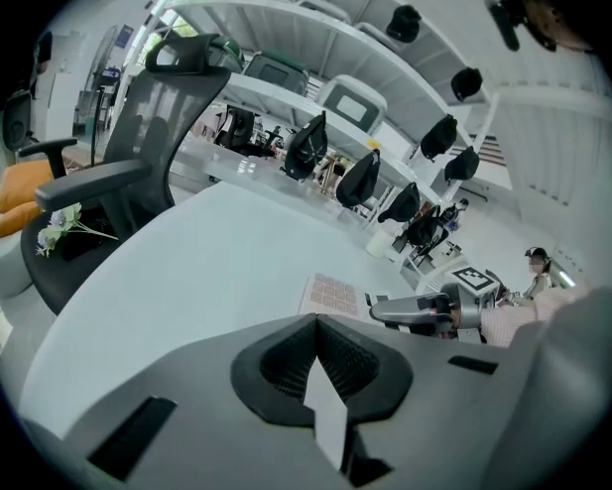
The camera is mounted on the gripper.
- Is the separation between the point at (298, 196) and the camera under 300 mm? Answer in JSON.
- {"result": false}
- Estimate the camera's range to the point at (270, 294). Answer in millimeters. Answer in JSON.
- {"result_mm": 191}
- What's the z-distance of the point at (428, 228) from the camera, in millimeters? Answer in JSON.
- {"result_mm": 701}
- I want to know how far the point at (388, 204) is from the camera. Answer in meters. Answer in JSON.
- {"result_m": 1.214}
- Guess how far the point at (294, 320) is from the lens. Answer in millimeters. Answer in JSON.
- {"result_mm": 97}
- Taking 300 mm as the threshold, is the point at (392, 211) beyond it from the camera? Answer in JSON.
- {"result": true}
